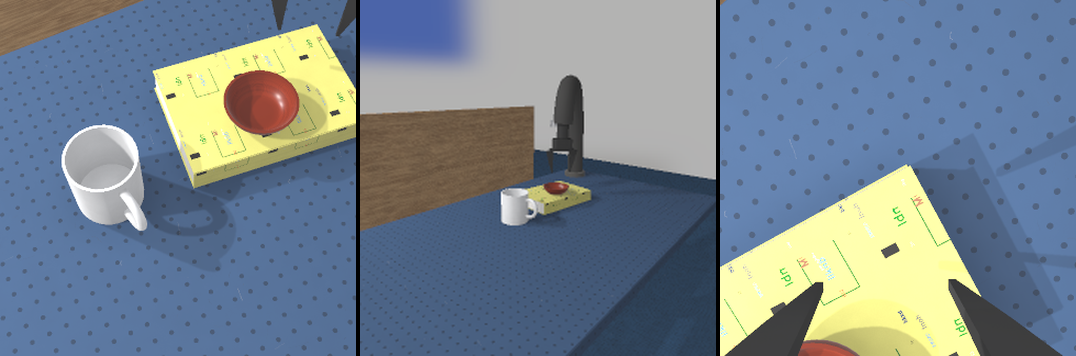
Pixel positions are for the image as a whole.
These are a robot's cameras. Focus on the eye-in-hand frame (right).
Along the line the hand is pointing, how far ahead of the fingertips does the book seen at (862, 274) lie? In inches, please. 1.9
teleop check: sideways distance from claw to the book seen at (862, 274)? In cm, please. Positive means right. -1.4
